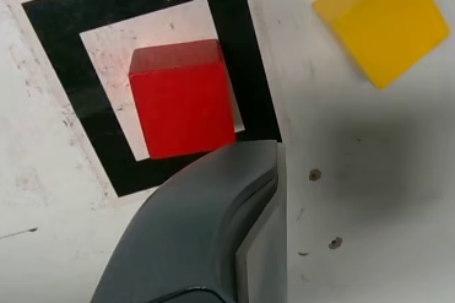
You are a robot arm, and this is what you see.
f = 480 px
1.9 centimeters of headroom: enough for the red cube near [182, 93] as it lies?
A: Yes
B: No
B: No
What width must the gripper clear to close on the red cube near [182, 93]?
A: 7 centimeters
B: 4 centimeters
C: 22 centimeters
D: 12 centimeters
B: 4 centimeters
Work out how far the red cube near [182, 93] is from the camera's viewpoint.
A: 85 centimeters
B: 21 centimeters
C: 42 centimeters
B: 21 centimeters
